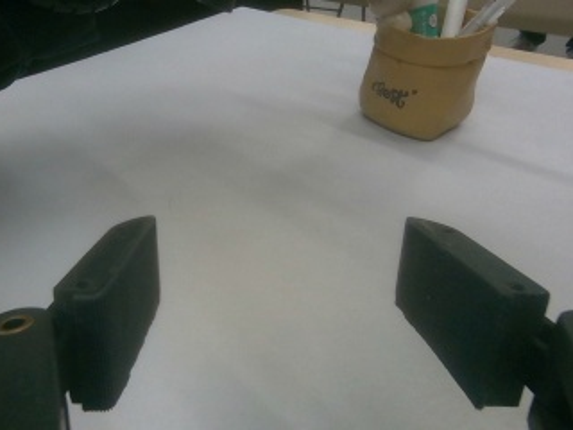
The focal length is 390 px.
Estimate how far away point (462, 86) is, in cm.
27.2
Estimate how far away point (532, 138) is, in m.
0.292
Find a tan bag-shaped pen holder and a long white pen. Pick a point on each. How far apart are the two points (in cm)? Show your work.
Tan bag-shaped pen holder: pixel (421, 74), depth ≈ 26.7 cm
Long white pen: pixel (455, 24), depth ≈ 27.2 cm
Difference across the image ≈ 4.6 cm
Depth difference = 27.2 − 26.7 = 0.5 cm
Total distance = √(difference across the image² + depth difference²) = √(4.6² + 0.5²) = 4.6 cm
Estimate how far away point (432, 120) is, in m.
0.283
